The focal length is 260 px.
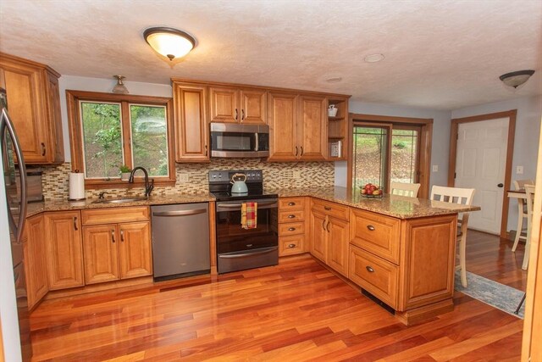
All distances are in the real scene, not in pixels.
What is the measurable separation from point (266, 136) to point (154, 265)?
6.43 ft

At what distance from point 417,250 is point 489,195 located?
351 centimetres

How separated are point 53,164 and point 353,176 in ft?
13.3

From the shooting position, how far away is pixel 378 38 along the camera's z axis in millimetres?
1963

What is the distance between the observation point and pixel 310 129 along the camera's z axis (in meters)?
3.54

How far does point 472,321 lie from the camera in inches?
81.0

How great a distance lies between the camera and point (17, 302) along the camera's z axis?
137 centimetres

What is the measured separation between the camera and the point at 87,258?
2516mm

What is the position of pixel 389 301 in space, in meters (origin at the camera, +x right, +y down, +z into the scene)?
(0.97, 0.99, 2.11)

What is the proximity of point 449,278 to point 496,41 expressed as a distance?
6.37 ft

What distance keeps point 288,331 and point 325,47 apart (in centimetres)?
228

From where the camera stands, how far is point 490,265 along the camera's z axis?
3.10 metres

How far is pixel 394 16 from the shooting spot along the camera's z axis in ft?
5.45

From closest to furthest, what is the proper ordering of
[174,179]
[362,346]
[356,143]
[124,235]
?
[362,346] < [124,235] < [174,179] < [356,143]

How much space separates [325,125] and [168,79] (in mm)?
2097

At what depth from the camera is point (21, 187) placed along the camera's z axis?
1435 mm

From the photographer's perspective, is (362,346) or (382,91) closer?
(362,346)

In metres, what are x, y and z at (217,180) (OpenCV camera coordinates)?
(-0.71, -0.01, 3.41)

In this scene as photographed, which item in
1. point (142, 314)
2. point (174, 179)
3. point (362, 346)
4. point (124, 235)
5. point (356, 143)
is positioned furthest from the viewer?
point (356, 143)

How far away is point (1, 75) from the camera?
7.16 ft

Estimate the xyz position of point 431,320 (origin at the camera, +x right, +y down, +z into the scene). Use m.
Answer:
(1.30, 1.13, 2.09)

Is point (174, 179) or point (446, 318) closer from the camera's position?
point (446, 318)

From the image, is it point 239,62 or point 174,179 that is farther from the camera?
point 174,179
